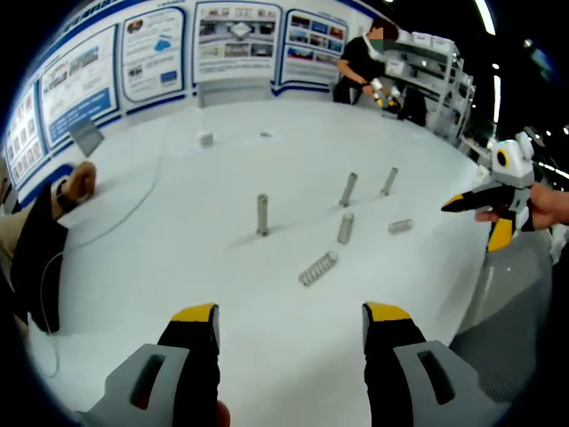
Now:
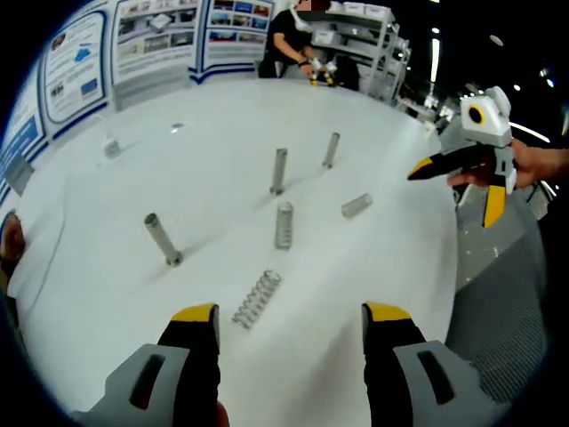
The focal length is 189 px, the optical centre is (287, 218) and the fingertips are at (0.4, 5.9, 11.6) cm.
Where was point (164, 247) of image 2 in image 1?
[260, 220]
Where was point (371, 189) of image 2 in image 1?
[415, 217]
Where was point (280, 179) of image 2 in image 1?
[348, 196]
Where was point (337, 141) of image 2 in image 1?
[395, 175]
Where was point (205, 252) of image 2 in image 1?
[287, 232]
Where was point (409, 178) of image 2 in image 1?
[442, 209]
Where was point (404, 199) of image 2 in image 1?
[440, 228]
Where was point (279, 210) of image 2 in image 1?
[344, 217]
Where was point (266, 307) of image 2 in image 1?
[322, 275]
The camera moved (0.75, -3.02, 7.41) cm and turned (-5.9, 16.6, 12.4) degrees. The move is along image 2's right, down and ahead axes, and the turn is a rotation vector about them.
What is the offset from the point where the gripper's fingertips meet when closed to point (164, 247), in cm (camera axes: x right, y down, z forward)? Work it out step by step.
Same point in image 1: (260, 220)
Lens distortion: too large to triangulate
Depth ≈ 12.6 cm
Right of the camera ≈ -9.9 cm
Down from the camera ≈ 2.4 cm
Offset = (right, down, depth) - fingertips = (-9.9, 2.4, 12.6) - (0.4, 5.9, 11.6) = (-10.3, -3.5, 1.0) cm
Between the fingers? no
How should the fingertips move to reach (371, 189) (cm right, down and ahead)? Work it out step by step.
Same point in image 1: (415, 217)
Lens distortion: too large to triangulate
Depth ≈ 26.9 cm
Right of the camera ≈ 12.8 cm
Down from the camera ≈ -4.3 cm
Offset = (right, down, depth) - fingertips = (12.8, -4.3, 26.9) - (0.4, 5.9, 11.6) = (12.4, -10.2, 15.3) cm
Between the fingers? no
